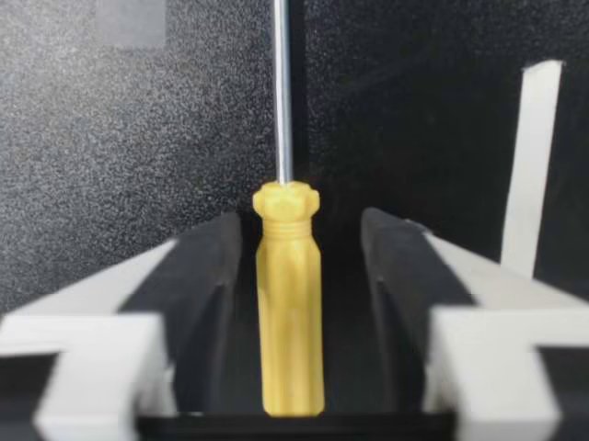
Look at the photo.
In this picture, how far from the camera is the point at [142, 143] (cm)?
approximately 15.9 cm
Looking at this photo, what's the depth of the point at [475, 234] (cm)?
approximately 16.2 cm
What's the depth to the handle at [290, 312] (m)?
approximately 0.158 m
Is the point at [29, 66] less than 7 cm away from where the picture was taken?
no
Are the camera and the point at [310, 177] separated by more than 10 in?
no
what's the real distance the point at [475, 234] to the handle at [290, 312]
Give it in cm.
approximately 5.5 cm
